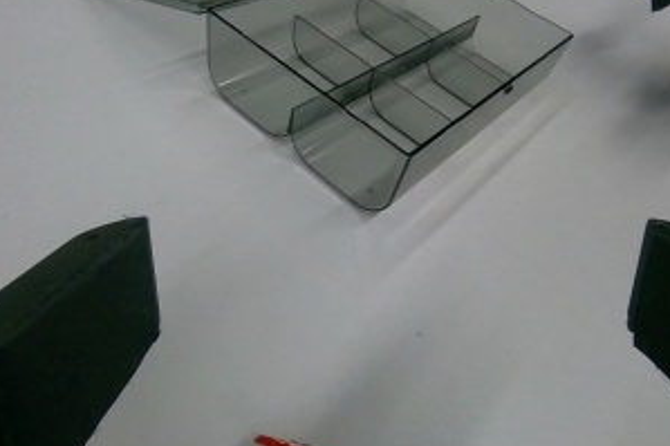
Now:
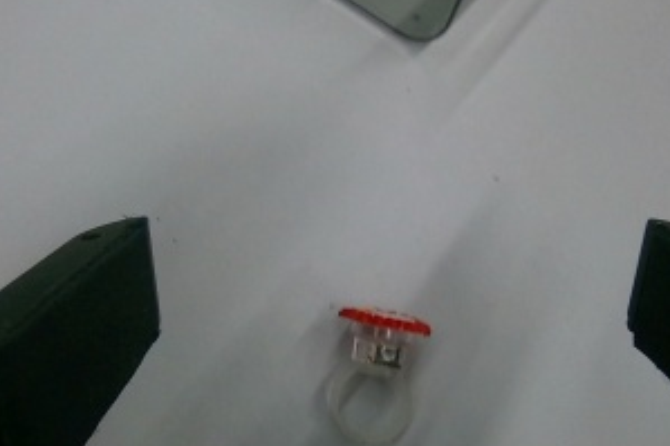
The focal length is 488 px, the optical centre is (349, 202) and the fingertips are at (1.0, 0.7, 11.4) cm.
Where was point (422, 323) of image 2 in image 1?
out of view
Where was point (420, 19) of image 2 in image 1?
[373, 192]
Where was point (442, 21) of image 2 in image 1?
[386, 197]
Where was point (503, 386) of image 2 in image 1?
out of view
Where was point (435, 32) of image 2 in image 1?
[383, 205]
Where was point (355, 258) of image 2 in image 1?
[282, 391]
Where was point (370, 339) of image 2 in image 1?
out of view
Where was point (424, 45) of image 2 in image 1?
[374, 214]
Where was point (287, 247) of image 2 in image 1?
[224, 374]
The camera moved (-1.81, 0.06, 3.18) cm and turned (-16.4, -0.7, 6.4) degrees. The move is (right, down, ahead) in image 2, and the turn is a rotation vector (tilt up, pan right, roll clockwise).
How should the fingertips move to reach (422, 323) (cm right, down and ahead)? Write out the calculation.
Same point in image 1: out of view, so can't triangulate
Depth ≈ 13.1 cm
Right of the camera = (x − centre x) × depth ÷ focal length = (422 − 349) × 13.1 ÷ 488 = 2.0 cm
Down from the camera = (y − centre y) × depth ÷ focal length = (323 − 202) × 13.1 ÷ 488 = 3.2 cm
Offset = (right, down, depth) − fingertips = (2.0, 3.2, 13.1) − (1.0, 0.7, 11.4) = (1.0, 2.5, 1.7) cm
Between the fingers? no
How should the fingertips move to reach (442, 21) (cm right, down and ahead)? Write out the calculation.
Same point in image 1: (386, 197)
Lens distortion: small
With the camera's turn undone = (386, 197) rotated by (16.4, 0.7, -6.4) degrees = (385, 48)
Parallax in x = 385 − 442 = -57 px
Pixels from centre = 385 − 349 = 36 px
Depth = (focal length × move right − pixels from centre × move ahead) ÷ parallax = (488 × (-1.81) − 36 × 3.18) ÷ (-57) = (-883.28 − 114.48) ÷ (-57) = -997.76 ÷ (-57) = 17.5 cm
Right of the camera = (x − centre x) × depth ÷ focal length = (442 − 349) × 17.5 ÷ 488 = 3.3 cm
Down from the camera = (y − centre y) × depth ÷ focal length = (21 − 202) × 17.5 ÷ 488 = -6.5 cm
Offset = (right, down, depth) − fingertips = (3.3, -6.5, 17.5) − (1.0, 0.7, 11.4) = (2.3, -7.2, 6.1) cm
Between the fingers? no
